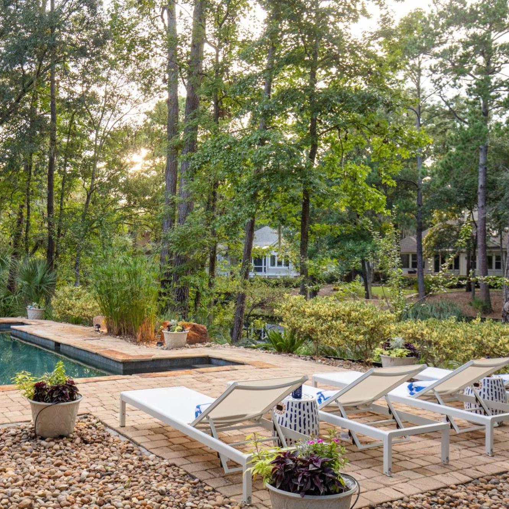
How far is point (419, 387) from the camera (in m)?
5.191
